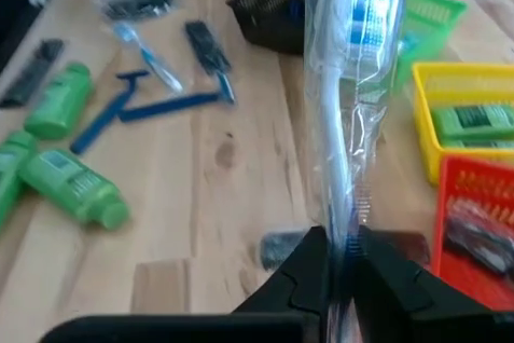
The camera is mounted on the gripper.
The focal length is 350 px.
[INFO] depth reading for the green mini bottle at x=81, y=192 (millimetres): 263
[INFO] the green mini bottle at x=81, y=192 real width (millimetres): 35
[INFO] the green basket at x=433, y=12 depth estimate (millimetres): 420
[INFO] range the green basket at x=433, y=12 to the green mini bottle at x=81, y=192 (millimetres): 416
